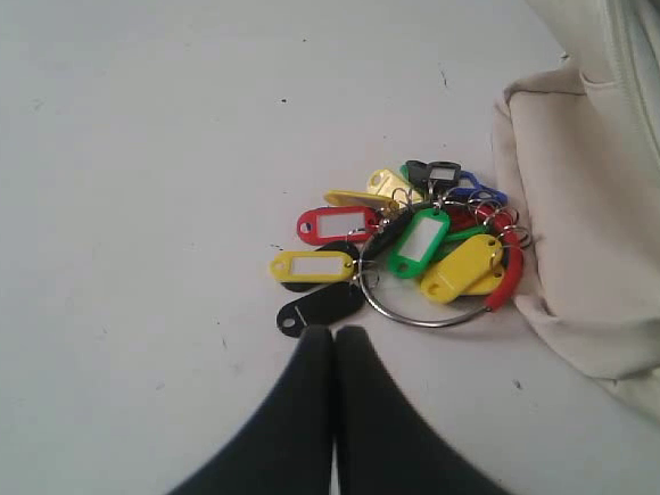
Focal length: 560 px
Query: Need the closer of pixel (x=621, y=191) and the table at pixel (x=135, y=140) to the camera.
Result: Pixel (x=621, y=191) sits closer.
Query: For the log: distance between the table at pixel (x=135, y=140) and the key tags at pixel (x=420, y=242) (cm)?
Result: My estimate is 21.9 centimeters.
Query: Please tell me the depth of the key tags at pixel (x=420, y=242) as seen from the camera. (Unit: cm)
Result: The key tags at pixel (x=420, y=242) sits about 29.5 centimeters away.
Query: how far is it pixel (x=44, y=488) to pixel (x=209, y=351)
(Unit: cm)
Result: Somewhere around 8.3 centimeters.
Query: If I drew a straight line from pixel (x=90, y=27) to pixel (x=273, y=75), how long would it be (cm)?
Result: About 20.0 centimeters, straight-line.
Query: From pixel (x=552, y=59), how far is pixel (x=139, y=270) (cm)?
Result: approx 35.2 centimeters
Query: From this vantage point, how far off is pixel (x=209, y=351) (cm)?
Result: The camera is 26.8 centimeters from pixel (x=209, y=351).
